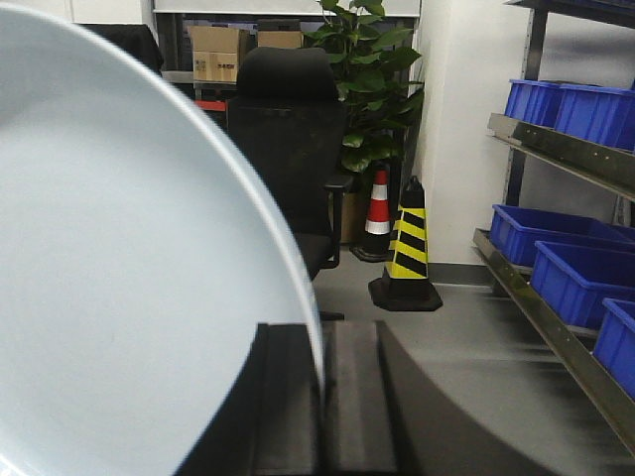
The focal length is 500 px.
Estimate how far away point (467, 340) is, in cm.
212.1
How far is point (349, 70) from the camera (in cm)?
280.5
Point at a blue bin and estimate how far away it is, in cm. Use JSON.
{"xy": [571, 277], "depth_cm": 156.0}
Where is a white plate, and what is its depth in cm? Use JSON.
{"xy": [149, 252], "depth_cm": 14.7}
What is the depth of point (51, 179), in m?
0.156
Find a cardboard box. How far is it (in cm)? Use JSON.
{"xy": [219, 49], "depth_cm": 294.6}
